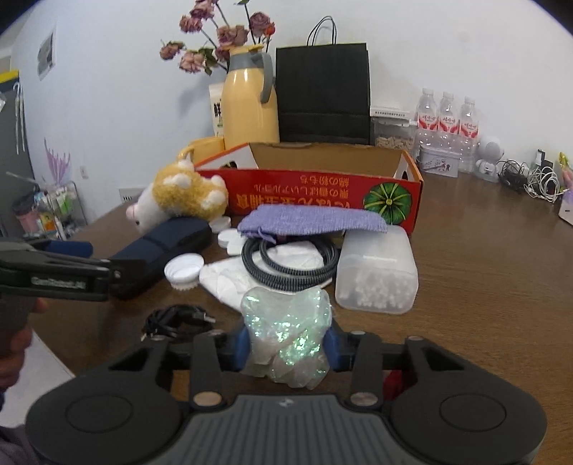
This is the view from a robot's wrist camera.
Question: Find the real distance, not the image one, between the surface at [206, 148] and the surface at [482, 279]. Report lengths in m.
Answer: They're about 0.624 meters apart.

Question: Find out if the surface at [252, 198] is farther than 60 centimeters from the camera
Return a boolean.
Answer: False

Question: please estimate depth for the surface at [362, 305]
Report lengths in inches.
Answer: It's about 8.1 inches away.

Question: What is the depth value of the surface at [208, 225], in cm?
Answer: About 30.6 centimeters from the camera.

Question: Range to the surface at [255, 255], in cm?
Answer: Maybe 24.5 centimeters.

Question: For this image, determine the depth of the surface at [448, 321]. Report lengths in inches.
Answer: About 7.5 inches.

